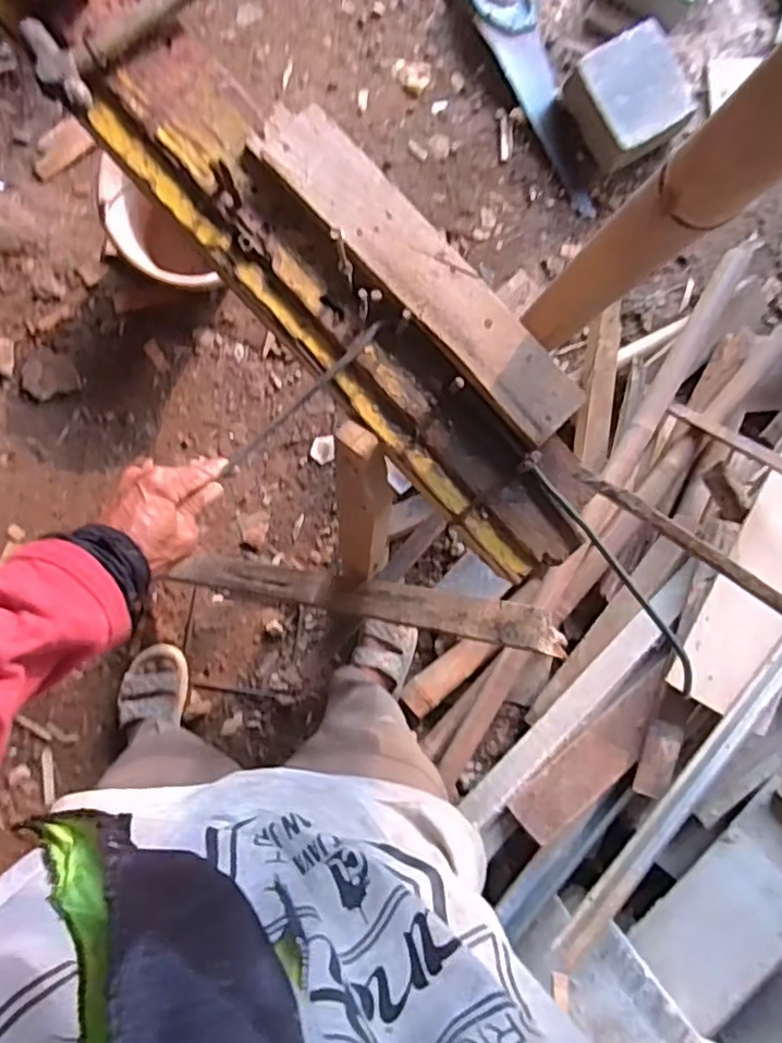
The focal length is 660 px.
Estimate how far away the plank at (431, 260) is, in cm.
51.9
